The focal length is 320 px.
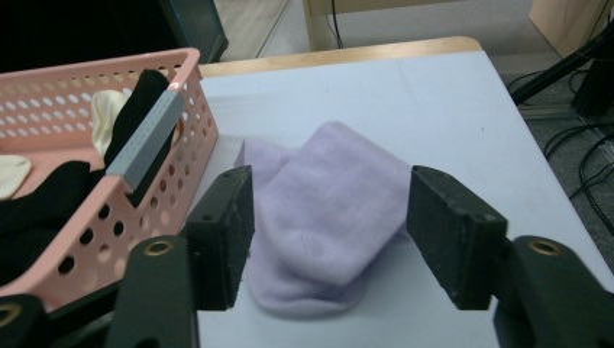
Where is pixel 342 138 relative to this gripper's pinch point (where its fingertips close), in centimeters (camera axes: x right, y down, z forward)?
(1.4, -2.8, 8.5)

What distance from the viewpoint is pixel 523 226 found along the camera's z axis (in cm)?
18.6

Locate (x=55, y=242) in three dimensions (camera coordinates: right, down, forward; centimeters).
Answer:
(-10.6, 2.9, 13.2)

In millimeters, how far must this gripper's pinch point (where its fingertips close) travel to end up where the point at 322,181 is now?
77

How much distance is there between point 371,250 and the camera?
6.26 inches

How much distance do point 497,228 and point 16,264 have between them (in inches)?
11.06

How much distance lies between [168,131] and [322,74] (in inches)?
8.12

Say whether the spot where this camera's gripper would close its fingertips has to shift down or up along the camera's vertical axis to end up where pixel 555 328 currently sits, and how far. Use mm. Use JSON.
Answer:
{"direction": "down", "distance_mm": 17}

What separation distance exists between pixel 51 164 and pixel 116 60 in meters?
0.14

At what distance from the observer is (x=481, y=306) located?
0.07 m

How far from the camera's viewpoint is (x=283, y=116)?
31.1 centimetres

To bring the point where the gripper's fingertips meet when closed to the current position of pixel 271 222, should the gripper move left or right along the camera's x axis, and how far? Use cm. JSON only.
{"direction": "left", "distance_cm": 2.9}

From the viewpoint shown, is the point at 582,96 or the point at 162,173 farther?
the point at 582,96

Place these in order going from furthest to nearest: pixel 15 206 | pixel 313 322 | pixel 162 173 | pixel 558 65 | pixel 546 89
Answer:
1. pixel 546 89
2. pixel 558 65
3. pixel 15 206
4. pixel 162 173
5. pixel 313 322

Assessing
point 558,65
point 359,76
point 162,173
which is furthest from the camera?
point 558,65

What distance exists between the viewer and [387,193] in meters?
0.17

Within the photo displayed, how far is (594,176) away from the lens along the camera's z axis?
36.21 inches

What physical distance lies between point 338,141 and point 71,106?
275mm

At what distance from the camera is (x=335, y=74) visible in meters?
0.35

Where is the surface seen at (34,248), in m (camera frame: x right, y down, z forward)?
(-0.187, 0.052, 0.215)

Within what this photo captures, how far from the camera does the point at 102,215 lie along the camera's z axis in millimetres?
161

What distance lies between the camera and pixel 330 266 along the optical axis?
0.16 metres

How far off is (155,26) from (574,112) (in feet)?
5.38

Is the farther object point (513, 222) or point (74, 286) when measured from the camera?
point (513, 222)

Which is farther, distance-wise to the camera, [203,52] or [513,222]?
[203,52]

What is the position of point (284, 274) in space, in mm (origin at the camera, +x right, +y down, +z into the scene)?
(-13, 59, 184)

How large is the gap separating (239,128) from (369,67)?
158 mm
